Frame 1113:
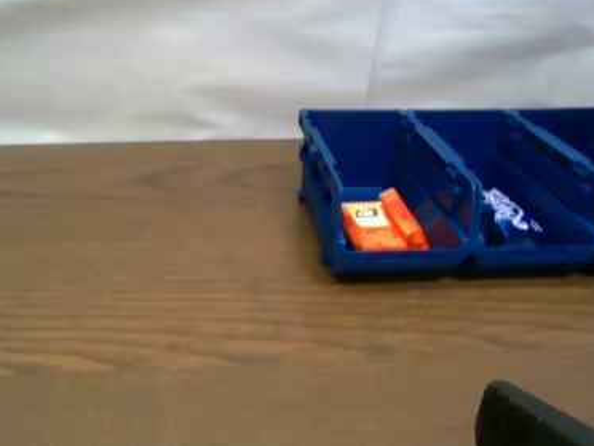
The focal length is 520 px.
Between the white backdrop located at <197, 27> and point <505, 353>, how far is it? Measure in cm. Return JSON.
{"estimate_cm": 42}
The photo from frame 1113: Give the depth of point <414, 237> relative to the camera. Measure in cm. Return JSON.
{"estimate_cm": 40}
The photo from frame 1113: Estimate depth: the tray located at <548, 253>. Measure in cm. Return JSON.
{"estimate_cm": 41}
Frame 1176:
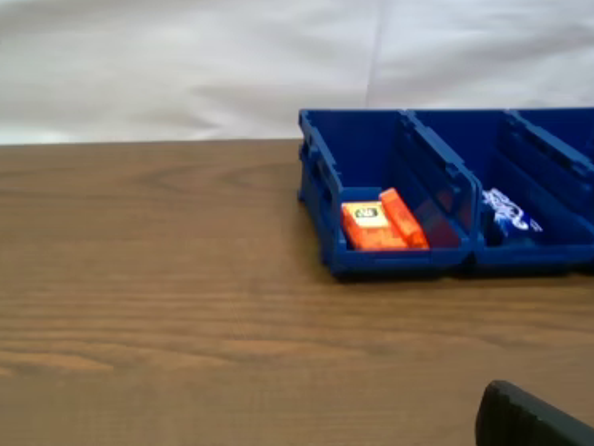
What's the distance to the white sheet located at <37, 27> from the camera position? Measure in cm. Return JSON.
{"estimate_cm": 52}
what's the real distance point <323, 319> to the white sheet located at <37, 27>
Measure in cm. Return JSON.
{"estimate_cm": 43}
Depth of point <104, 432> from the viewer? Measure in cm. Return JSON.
{"estimate_cm": 27}
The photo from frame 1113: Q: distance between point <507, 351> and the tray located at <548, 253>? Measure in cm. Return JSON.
{"estimate_cm": 9}
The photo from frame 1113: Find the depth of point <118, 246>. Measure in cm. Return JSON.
{"estimate_cm": 42}
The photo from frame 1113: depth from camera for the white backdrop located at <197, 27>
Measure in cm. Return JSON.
{"estimate_cm": 54}
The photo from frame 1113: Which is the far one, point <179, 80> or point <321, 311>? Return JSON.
{"estimate": "point <179, 80>"}
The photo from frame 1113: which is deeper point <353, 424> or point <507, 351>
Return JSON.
{"estimate": "point <507, 351>"}
